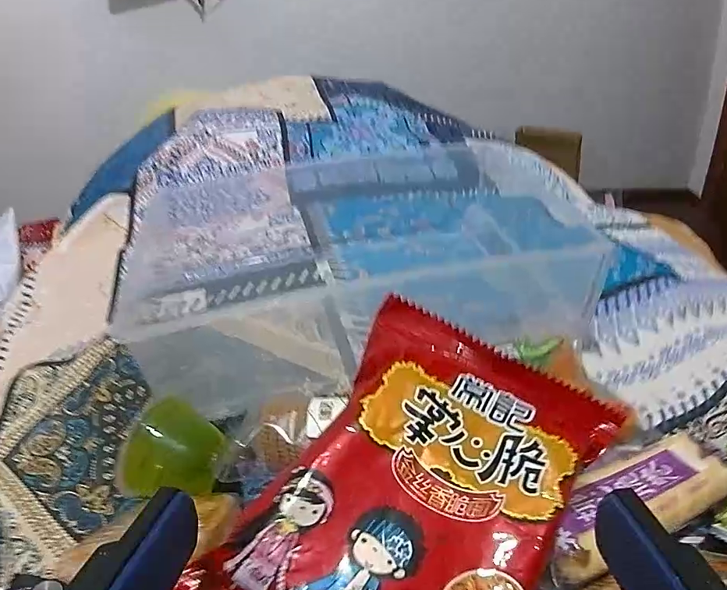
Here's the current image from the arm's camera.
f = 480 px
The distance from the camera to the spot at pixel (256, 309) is 20.5 cm.
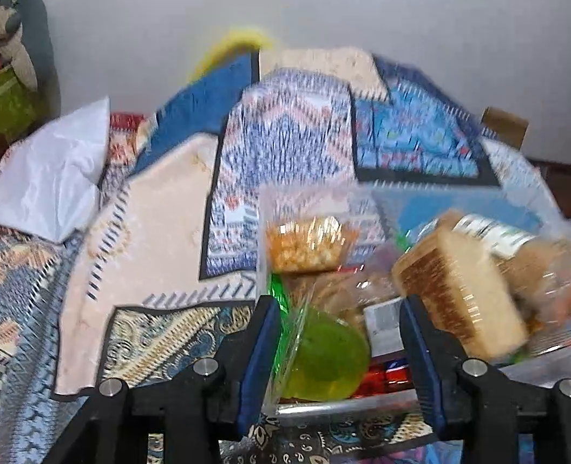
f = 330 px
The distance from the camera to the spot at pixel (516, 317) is 14.0 cm.
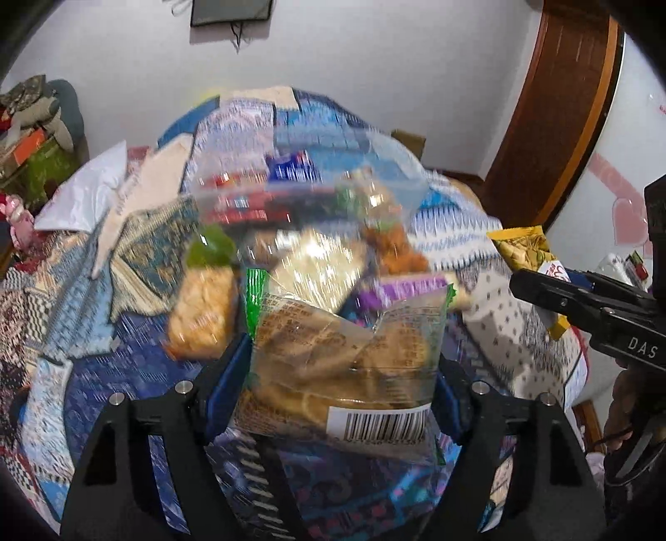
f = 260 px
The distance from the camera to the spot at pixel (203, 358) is 16.3 cm.
